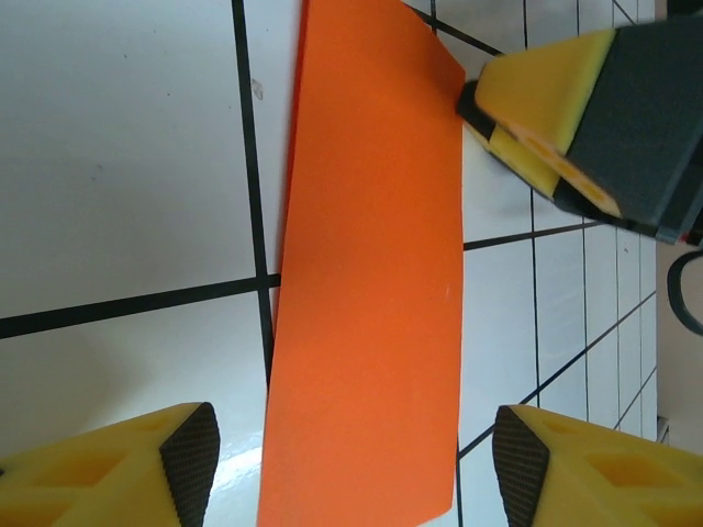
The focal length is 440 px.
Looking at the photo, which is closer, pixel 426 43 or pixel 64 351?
pixel 64 351

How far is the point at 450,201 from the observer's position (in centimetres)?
19.5

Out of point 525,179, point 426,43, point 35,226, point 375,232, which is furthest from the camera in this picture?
point 525,179

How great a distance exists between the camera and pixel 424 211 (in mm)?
181

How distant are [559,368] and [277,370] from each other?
9.69 inches

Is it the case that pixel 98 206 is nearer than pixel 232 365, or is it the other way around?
pixel 98 206

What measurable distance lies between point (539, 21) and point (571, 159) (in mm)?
196

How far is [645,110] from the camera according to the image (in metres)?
0.121

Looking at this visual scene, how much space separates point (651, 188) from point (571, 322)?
221 mm

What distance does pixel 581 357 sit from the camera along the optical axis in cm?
34.1

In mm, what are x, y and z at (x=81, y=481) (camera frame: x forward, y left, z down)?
(71, 44, 36)

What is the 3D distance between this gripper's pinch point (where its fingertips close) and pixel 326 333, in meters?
0.055

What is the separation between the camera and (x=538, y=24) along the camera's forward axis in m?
0.271

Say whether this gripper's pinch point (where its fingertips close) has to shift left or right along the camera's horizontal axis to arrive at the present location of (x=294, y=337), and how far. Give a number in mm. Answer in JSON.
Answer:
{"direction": "left", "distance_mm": 19}

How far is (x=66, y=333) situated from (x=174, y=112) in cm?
5.8

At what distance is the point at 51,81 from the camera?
0.295ft

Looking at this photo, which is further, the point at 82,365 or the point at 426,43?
the point at 426,43

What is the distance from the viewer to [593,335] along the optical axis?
36.4 cm

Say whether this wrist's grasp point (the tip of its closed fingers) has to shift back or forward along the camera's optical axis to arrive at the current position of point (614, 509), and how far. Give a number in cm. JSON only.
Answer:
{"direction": "back", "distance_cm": 3.9}

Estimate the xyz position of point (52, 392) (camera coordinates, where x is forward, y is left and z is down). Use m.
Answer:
(0.091, 0.063, 0.027)

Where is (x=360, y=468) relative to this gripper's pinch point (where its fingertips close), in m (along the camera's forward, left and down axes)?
(0.065, -0.003, 0.040)

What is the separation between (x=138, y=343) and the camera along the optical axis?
10.3cm

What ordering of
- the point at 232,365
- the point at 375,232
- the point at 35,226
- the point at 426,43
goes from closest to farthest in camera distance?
the point at 35,226
the point at 232,365
the point at 375,232
the point at 426,43

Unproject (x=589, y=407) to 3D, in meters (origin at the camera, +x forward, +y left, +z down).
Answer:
(0.356, -0.198, 0.117)

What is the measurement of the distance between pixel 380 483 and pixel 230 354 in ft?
0.290

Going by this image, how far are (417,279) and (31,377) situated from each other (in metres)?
0.133

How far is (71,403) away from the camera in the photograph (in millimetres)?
93
